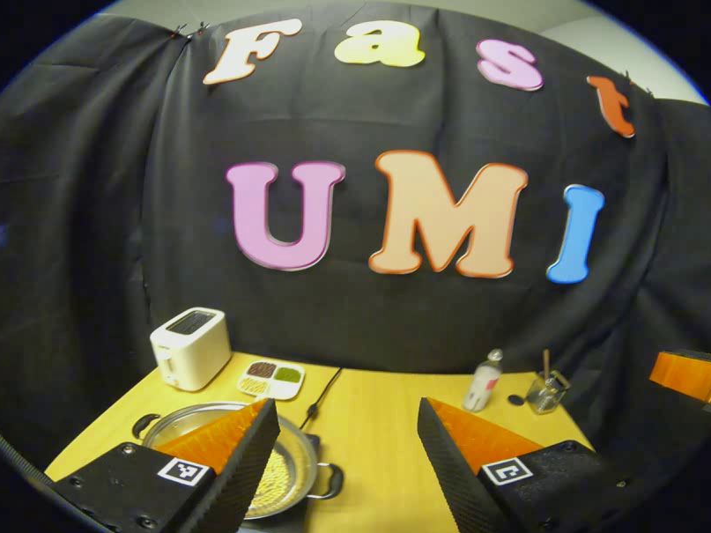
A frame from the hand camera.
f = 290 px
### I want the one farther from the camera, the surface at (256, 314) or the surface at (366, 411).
The surface at (256, 314).

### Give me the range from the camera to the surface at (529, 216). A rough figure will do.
21 inches.

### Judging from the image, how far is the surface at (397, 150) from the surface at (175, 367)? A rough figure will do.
29 inches.

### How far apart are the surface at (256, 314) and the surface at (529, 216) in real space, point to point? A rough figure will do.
29 inches.

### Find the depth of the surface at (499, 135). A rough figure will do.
20 inches.

